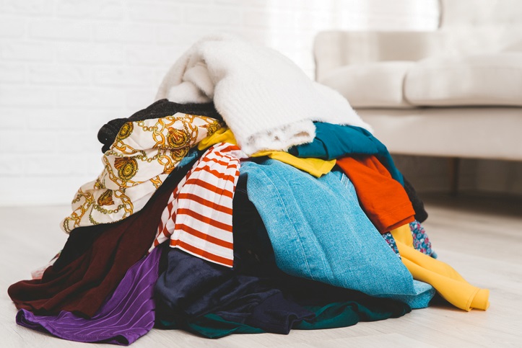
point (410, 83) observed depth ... 3.29 m
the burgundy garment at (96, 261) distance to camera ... 1.90 m
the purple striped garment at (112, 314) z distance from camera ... 1.82 m
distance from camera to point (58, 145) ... 3.50 m
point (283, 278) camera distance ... 1.88 m
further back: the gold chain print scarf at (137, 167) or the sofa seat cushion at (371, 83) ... the sofa seat cushion
